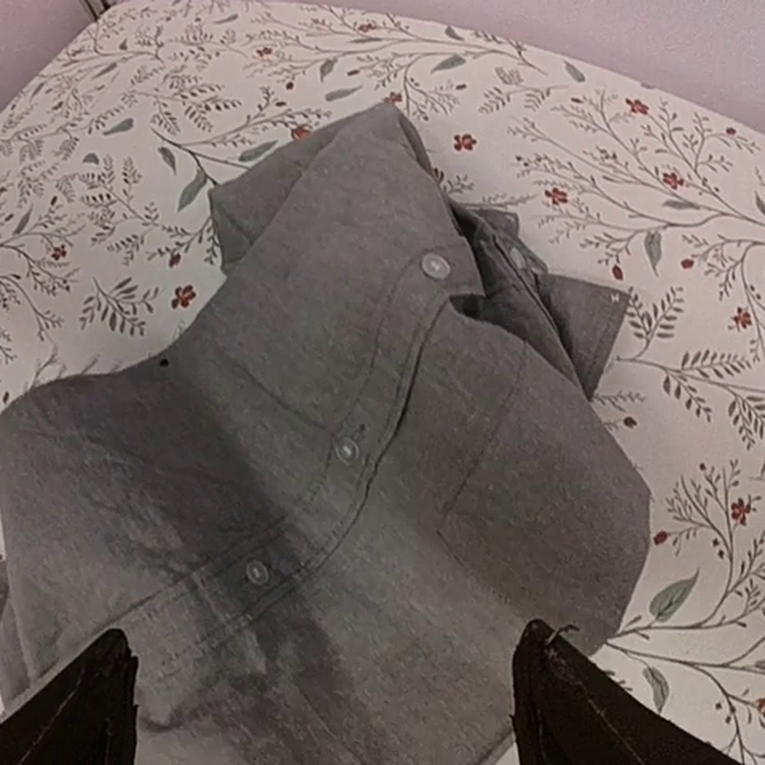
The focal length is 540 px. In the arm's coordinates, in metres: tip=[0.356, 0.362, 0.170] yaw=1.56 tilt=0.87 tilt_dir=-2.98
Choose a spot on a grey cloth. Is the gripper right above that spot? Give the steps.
Grey cloth: at (322, 509)
Going straight down, the gripper lands at: (387, 626)
Offset right in the image ≈ -0.031 m
Offset up in the image ≈ 0.057 m
Image right, in the arm's axes = (cos(yaw), sin(yaw)) = (cos(1.56), sin(1.56)) = (0.011, 1.000)
Image up, in the arm's axes = (-sin(yaw), cos(yaw)) = (-1.000, 0.011)
Move = offset right × image right + offset up × image up = -0.031 × (0.011, 1.000) + 0.057 × (-1.000, 0.011) = (-0.057, -0.030) m
Target = tip + move = (0.356, 0.362) + (-0.057, -0.030) = (0.299, 0.332) m
Length of the move = √((-0.057)² + (-0.030)²) = 0.064 m
Lined up (within 0.02 m)? 0.064 ≥ 0.02, so no
